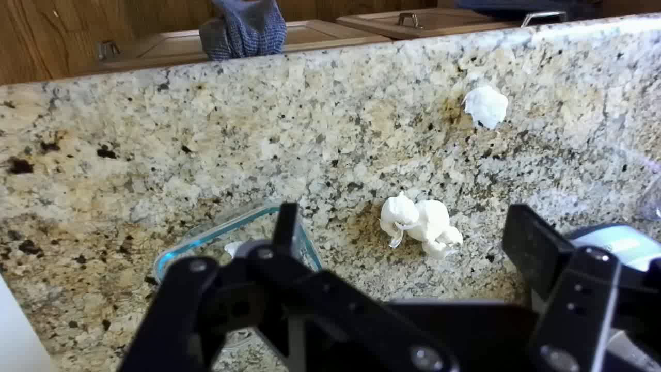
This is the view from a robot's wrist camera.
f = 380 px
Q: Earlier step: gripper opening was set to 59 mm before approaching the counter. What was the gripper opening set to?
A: 59 mm
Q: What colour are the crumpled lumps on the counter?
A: The crumpled lumps are white.
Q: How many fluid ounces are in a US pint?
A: There are 16 US fluid ounces in a US pint.
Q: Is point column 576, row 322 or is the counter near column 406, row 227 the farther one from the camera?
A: The counter near column 406, row 227.
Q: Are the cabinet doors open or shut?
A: Shut
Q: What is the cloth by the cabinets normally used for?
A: Drying hands or dishes
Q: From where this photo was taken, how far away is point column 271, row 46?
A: 18.4 in.
